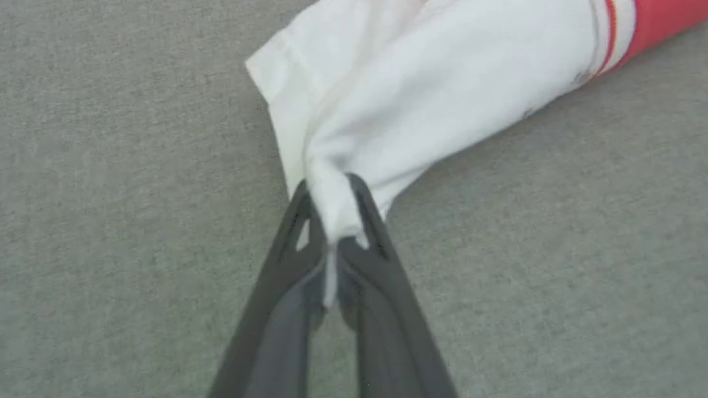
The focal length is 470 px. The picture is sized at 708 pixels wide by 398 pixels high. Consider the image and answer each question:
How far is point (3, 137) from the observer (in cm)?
17.0

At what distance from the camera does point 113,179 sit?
0.529ft

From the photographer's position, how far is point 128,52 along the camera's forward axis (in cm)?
18.9

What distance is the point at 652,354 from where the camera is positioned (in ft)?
0.464

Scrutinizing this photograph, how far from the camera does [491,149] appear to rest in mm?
167

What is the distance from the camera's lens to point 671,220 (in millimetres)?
158

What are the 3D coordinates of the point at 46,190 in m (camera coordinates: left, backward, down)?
(0.111, -0.159, -0.003)

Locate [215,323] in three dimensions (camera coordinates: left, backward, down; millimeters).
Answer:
(42, -141, 37)

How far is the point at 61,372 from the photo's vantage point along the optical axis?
134 mm

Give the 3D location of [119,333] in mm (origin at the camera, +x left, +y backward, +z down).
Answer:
(71, -139, 41)

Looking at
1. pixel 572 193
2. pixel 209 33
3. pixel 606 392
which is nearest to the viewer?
pixel 606 392

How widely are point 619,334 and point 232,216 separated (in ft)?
0.399

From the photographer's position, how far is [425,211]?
6.17 inches

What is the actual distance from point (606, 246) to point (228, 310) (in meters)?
0.119

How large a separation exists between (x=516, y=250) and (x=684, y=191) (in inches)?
2.46

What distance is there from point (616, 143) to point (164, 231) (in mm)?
158

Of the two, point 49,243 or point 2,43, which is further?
point 2,43

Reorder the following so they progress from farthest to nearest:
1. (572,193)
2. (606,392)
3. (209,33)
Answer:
(209,33) → (572,193) → (606,392)

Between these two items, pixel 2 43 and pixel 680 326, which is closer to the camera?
pixel 680 326

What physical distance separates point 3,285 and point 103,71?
0.301 feet

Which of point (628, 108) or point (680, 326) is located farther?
point (628, 108)

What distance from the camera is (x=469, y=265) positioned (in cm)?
15.0

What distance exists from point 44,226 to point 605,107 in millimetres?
205
